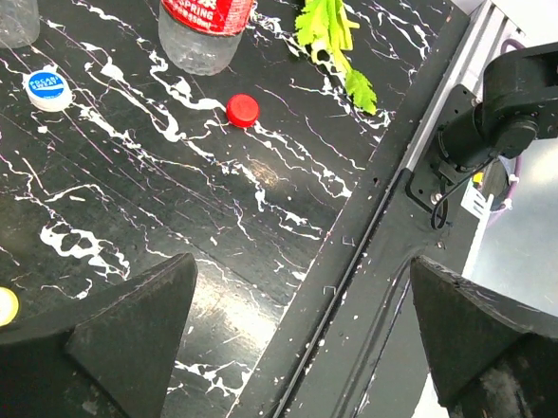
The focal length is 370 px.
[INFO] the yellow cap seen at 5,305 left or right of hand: left
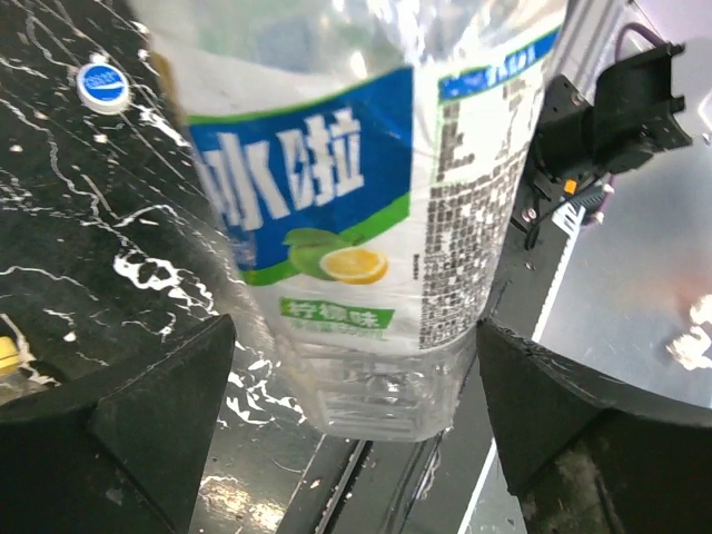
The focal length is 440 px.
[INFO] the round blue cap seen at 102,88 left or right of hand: left
